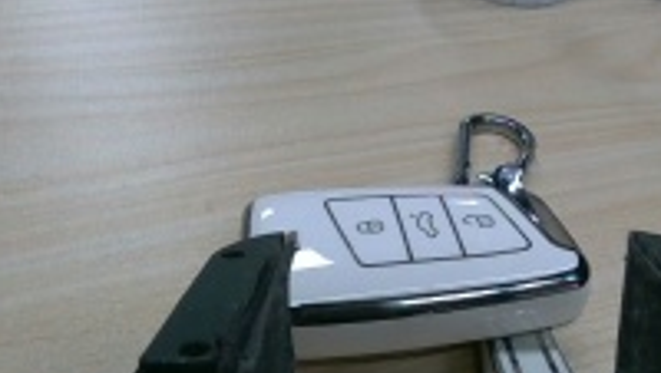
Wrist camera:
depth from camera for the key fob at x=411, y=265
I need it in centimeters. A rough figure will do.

The depth is 13 cm.

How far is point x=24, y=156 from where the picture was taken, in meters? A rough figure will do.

0.18 m, roughly.

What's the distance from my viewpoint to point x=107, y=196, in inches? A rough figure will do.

Around 7 in.

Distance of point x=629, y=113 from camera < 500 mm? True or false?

true

